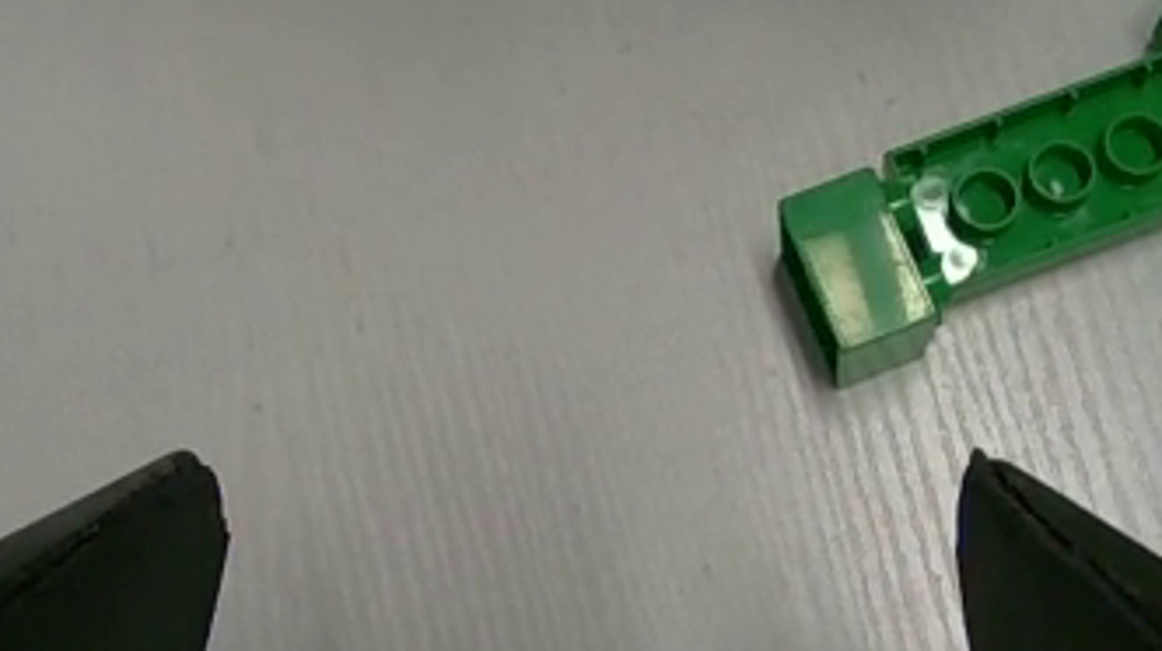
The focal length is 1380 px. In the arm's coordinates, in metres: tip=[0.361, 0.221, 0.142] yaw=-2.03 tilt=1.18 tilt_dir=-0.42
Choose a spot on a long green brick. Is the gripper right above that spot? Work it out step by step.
Long green brick: at (1023, 197)
Where the gripper would land: (668, 607)
Gap right in the picture ≈ 0.072 m
Gap up in the picture ≈ 0.080 m
Picture right, in the arm's axes = (cos(yaw), sin(yaw)) = (cos(-2.03), sin(-2.03)) = (-0.443, -0.896)
Picture up, in the arm's axes = (-sin(yaw), cos(yaw)) = (0.896, -0.443)
Move = gap right × picture right + gap up × picture up = 0.072 × (-0.443, -0.896) + 0.080 × (0.896, -0.443) = (0.040, -0.100) m
Goal = tip + move = (0.361, 0.221) + (0.040, -0.100) = (0.401, 0.121) m
Length of the move = √(0.040² + (-0.100)²) = 0.108 m
Lined up (within 0.02 m)? 0.108 ≥ 0.02, so no
